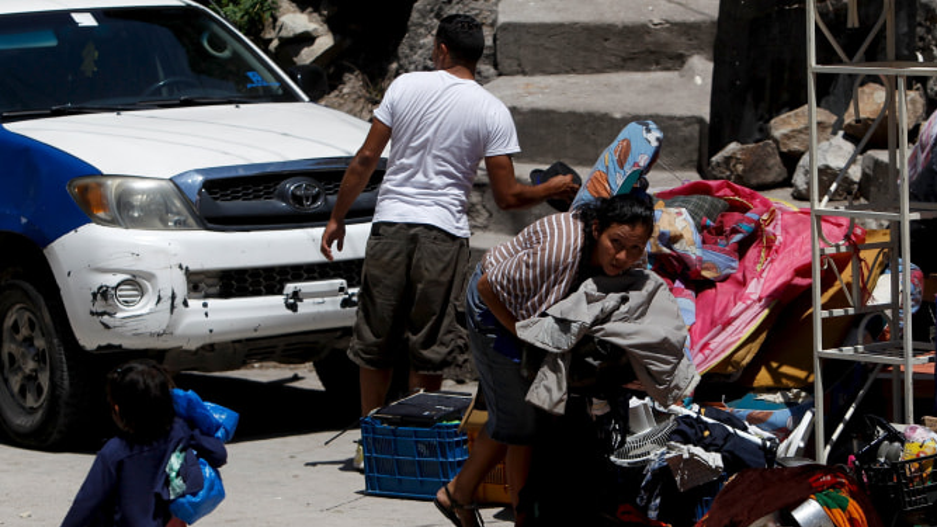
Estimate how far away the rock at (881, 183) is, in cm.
1756.2
